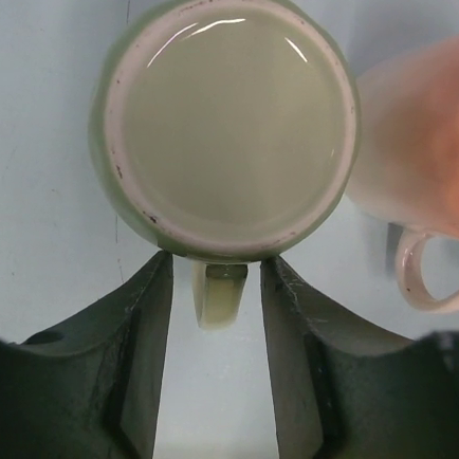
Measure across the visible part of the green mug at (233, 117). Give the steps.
Actual size ≈ 7.7 cm
Edge pixels: (132, 227), (317, 26)
Size in the image = sqrt((317 - 132)^2 + (227 - 26)^2) = 273 px
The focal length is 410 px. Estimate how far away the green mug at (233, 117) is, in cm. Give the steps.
Distance from the camera = focal length * actual size / size in the image = 410 * 7.7 / 273 = 11.6 cm
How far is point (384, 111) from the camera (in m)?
0.168
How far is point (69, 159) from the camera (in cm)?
18.9
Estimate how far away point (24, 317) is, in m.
0.195
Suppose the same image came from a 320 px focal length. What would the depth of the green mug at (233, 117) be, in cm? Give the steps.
Distance from the camera = focal length * actual size / size in the image = 320 * 7.7 / 273 = 9.0 cm
